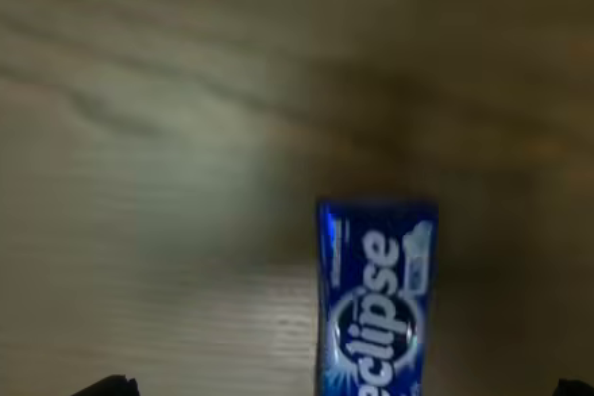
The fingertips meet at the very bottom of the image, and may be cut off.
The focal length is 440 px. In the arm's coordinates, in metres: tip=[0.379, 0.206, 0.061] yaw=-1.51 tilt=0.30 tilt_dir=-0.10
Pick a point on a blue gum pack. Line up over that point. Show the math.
Blue gum pack: pixel (374, 311)
Going straight down, the gripper lands at: (346, 310)
Offset right in the picture ~ 0.010 m
Offset up in the picture ~ 0.000 m
Picture right, in the arm's axes = (cos(yaw), sin(yaw)) = (cos(-1.51), sin(-1.51)) = (0.061, -0.998)
Picture up, in the arm's axes = (-sin(yaw), cos(yaw)) = (0.998, 0.061)
Move = offset right * picture right + offset up * picture up = 0.010 * (0.061, -0.998) + 0.000 * (0.998, 0.061) = (0.001, -0.010) m
New position = tip + move = (0.379, 0.206) + (0.001, -0.010) = (0.380, 0.196) m
Distance to move = sqrt(0.001**2 + (-0.010)**2) = 0.010 m
Lined up already (within 0.02 m)? 0.010 < 0.02, so yes
